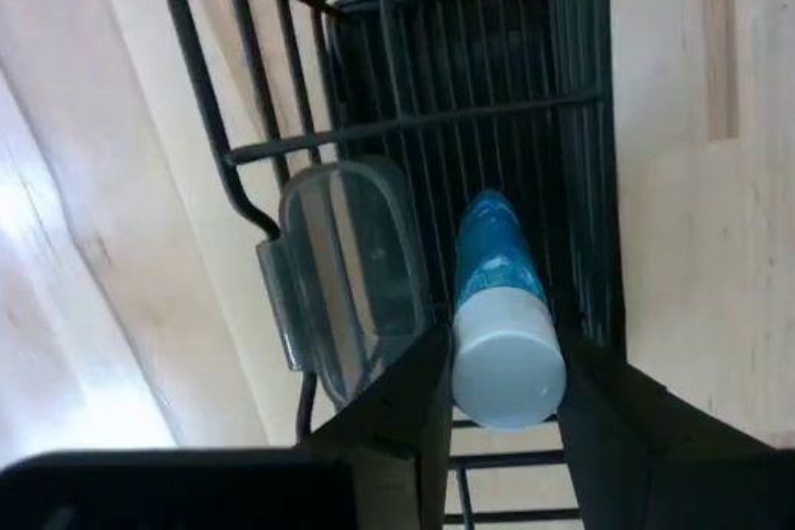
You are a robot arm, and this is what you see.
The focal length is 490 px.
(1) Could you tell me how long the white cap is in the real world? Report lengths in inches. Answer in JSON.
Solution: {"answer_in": 1.1}
